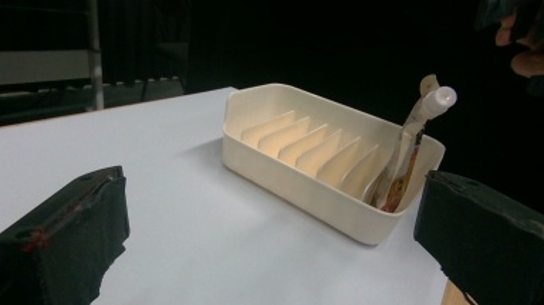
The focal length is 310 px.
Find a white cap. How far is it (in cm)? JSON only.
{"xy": [438, 101], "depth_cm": 25.2}
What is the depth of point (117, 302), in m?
0.219
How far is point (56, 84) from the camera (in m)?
2.045
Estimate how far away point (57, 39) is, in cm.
186.4
